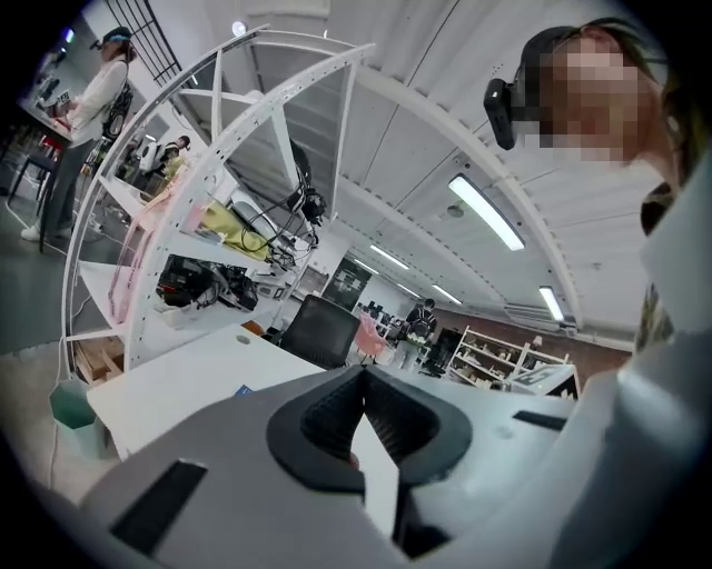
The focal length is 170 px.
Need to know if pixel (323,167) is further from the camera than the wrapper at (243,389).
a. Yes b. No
a

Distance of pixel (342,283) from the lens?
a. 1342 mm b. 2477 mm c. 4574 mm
c

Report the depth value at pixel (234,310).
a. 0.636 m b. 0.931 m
b

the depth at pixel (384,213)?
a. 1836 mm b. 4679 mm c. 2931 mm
c

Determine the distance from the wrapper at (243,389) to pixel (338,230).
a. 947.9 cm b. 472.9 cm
b

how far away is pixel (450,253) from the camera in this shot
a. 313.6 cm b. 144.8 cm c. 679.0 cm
a

